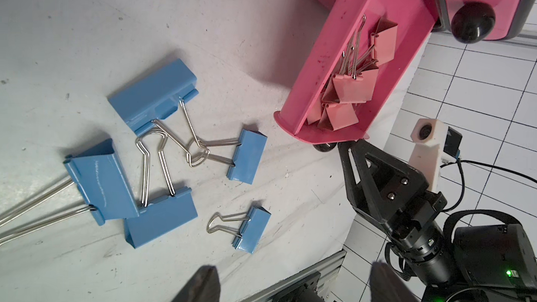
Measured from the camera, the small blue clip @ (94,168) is 15.6 centimeters away.
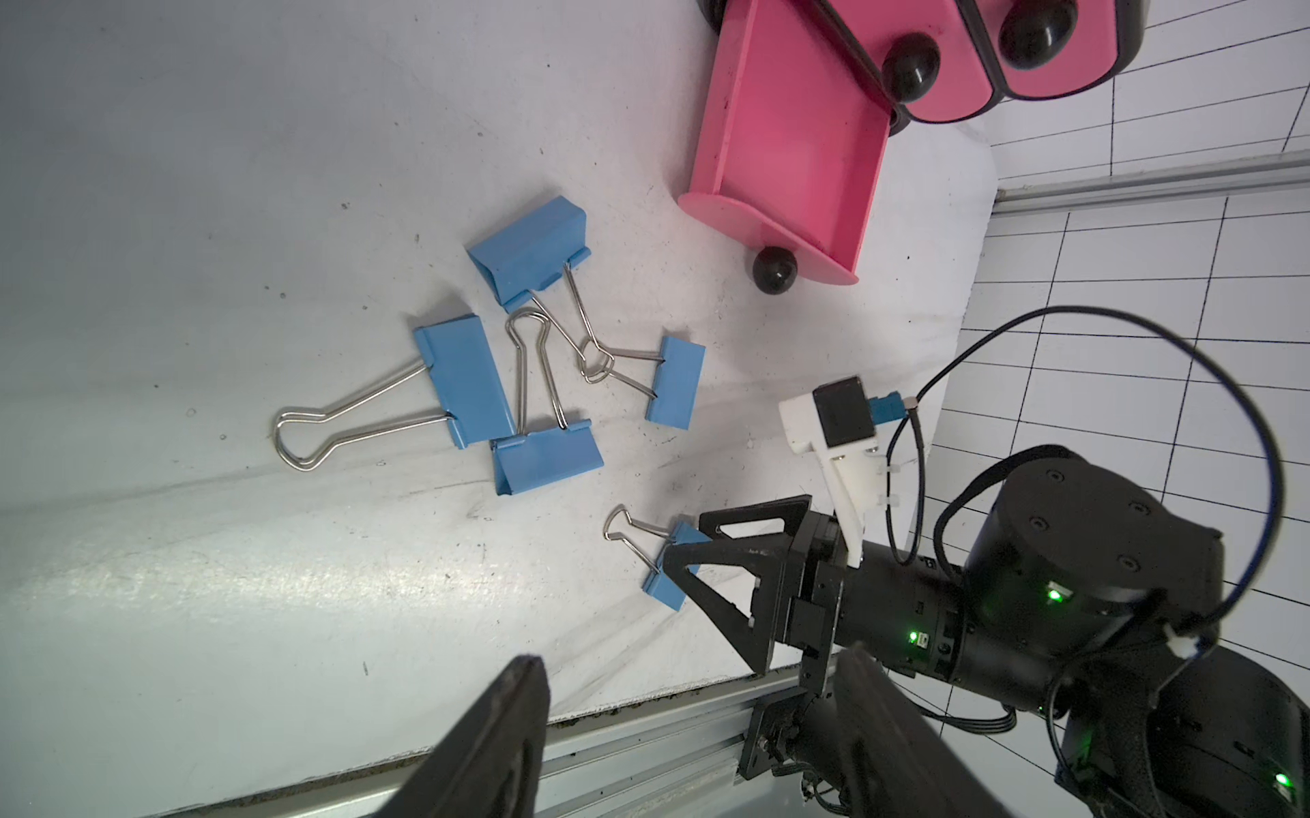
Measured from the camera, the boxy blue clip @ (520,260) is 20.0 centimeters away.
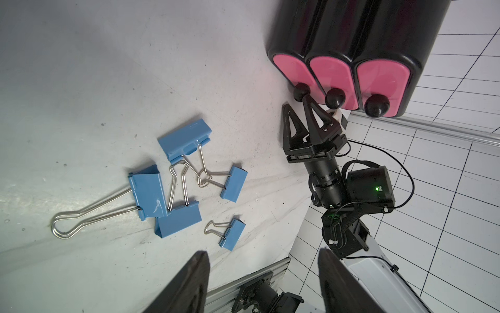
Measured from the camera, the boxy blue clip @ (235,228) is 33.3 centimeters away.
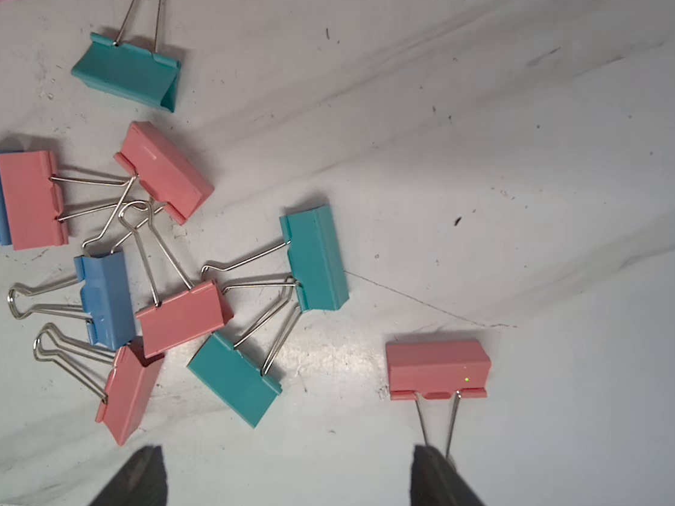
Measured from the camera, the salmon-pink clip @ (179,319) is 22.2 centimeters away.
